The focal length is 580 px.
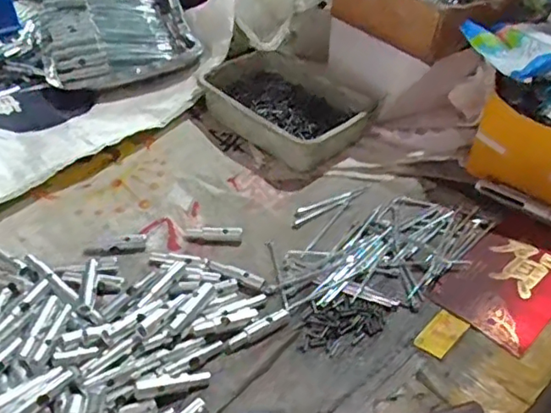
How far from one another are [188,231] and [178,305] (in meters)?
0.101

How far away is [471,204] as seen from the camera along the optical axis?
1.812 feet

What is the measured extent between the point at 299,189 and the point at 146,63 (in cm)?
24.7

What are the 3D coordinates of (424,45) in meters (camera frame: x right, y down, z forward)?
(0.152, -0.164, 0.581)

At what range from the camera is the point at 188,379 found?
15.71 inches

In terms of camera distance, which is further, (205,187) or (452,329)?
(205,187)

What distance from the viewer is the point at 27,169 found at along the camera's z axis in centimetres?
55.8

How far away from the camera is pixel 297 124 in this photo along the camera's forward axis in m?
0.639

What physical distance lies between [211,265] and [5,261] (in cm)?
17.0

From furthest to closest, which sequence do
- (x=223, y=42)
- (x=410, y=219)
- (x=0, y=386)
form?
(x=223, y=42) → (x=410, y=219) → (x=0, y=386)

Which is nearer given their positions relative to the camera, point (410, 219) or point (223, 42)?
point (410, 219)

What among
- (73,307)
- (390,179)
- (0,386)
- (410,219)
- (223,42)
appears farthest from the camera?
(223,42)

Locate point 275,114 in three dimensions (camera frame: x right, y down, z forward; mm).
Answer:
(0, -103, 648)

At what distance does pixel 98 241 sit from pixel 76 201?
5.9 centimetres

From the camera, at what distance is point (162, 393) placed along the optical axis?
0.387 meters

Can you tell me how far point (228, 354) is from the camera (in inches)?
16.57

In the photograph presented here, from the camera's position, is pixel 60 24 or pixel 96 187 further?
pixel 60 24

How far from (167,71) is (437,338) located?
1.451ft

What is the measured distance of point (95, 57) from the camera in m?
0.667

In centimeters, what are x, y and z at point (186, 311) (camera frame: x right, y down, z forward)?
(-6.5, 7.7, 43.0)

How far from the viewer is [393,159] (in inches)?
24.73

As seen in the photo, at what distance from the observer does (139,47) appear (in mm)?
718

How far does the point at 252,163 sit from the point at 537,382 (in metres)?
0.333
